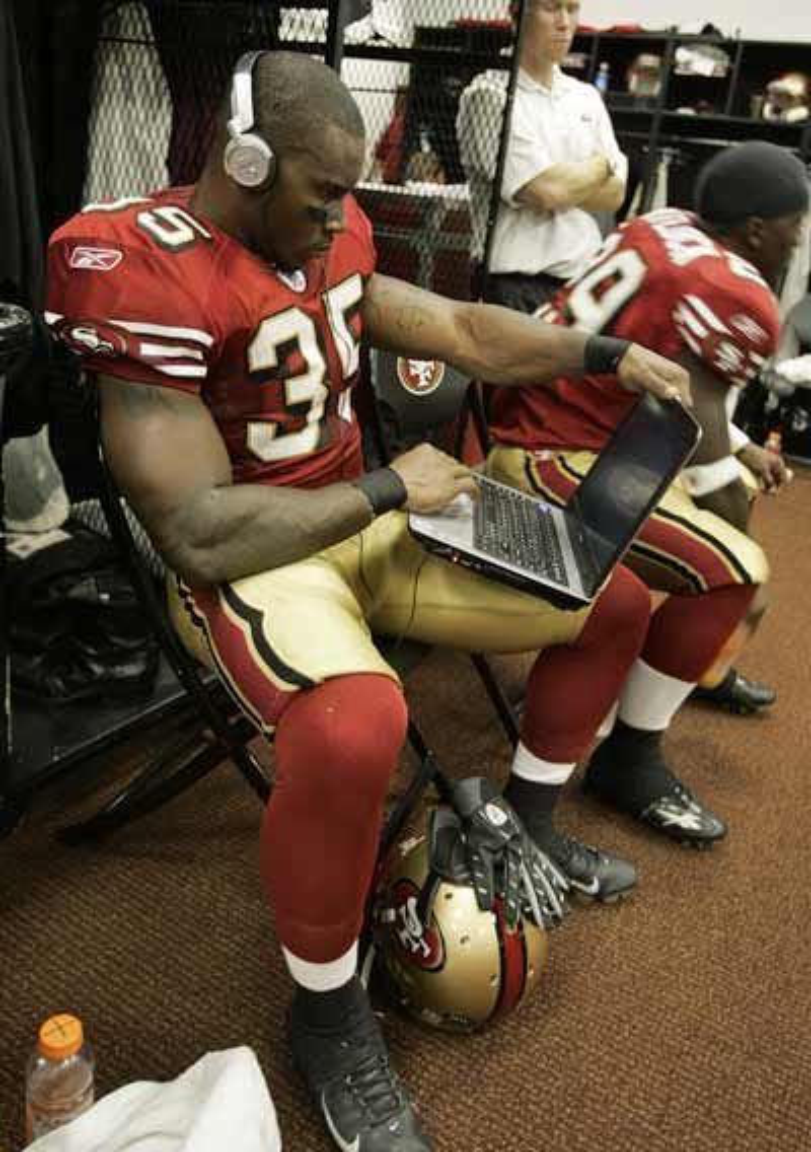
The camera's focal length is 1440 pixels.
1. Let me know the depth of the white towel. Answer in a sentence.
The white towel sits about 1.71 meters away.
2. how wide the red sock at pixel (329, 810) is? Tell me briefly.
Approximately 0.13 meters.
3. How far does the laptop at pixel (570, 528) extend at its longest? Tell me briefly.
close to 0.39 meters
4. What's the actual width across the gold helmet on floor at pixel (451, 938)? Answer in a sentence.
I'd put it at 0.21 meters.
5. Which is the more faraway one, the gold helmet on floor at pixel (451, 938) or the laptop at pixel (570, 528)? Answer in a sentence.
That's the laptop.
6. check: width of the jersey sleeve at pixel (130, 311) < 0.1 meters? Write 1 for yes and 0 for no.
0
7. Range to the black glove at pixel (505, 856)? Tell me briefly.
Roughly 1.98 meters.
